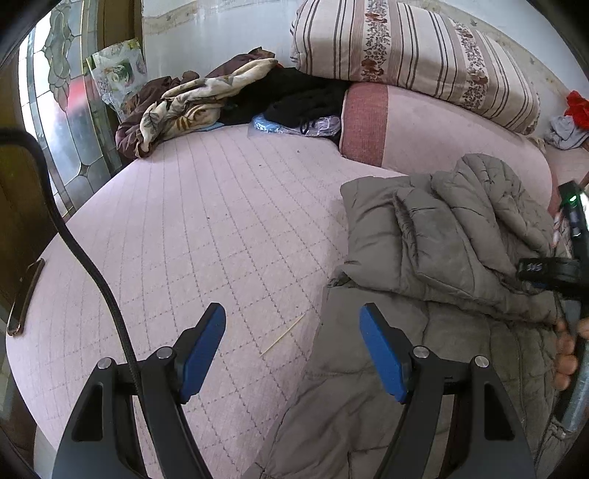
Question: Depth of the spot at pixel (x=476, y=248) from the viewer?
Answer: Roughly 18.2 cm.

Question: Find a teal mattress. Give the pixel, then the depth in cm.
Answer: I'd need a view that shows the teal mattress, and this one doesn't.

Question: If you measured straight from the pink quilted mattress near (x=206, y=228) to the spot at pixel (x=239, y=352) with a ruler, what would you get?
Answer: Roughly 17.7 cm in a straight line.

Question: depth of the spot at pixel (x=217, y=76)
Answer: I'd say 53.2 cm.

